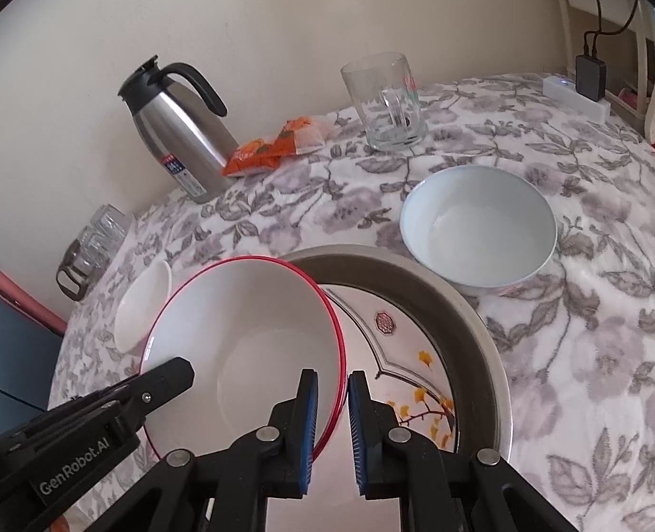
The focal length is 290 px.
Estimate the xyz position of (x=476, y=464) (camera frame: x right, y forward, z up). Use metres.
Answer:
(0.040, 0.056, -0.051)

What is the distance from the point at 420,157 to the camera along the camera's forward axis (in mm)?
299

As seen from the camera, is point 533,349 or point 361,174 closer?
point 533,349

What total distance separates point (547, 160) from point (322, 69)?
1.313 ft

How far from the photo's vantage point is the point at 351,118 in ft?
1.441

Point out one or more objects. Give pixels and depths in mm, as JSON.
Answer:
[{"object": "metal basin", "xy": [475, 328], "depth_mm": 131}]

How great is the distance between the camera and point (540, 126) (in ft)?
0.897

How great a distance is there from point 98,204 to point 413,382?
879 millimetres

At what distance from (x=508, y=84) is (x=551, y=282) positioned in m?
0.400

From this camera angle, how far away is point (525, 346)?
0.533ft

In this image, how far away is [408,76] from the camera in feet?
0.918

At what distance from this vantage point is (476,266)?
0.192 m

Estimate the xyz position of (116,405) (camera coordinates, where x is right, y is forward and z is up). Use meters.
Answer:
(-0.076, 0.076, -0.047)

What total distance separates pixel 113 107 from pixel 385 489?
741 mm

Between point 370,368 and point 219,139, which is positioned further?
point 219,139

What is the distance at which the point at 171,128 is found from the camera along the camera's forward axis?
1.226 feet

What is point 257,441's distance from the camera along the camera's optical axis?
0.068 metres

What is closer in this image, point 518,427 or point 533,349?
point 518,427
